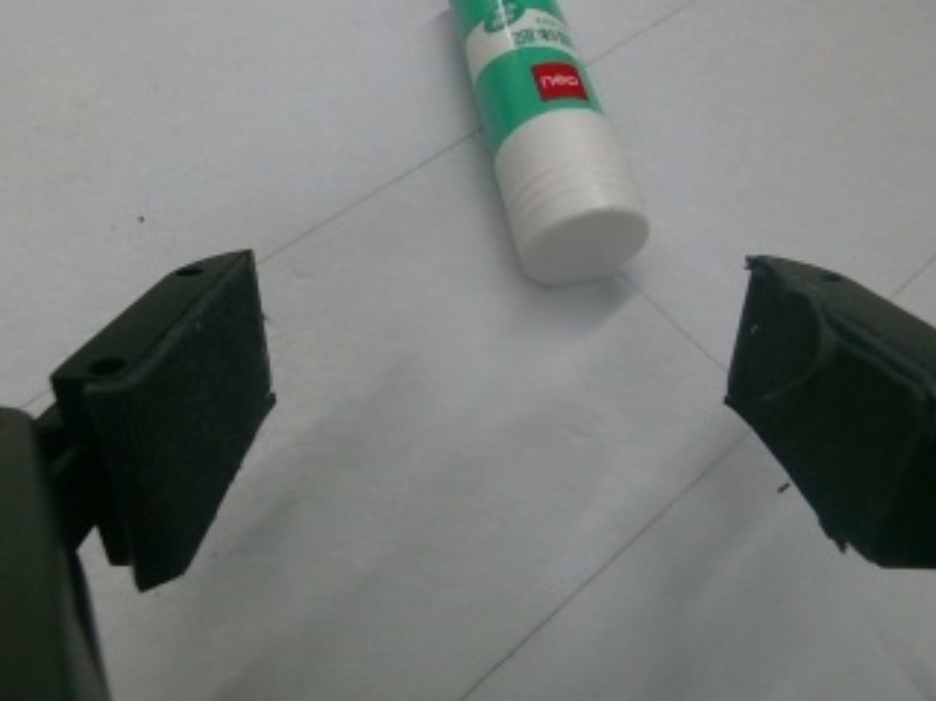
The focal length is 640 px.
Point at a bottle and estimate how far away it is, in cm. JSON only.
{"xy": [573, 197], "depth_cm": 11.7}
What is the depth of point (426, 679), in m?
0.101
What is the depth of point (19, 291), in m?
0.134
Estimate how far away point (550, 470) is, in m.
0.117
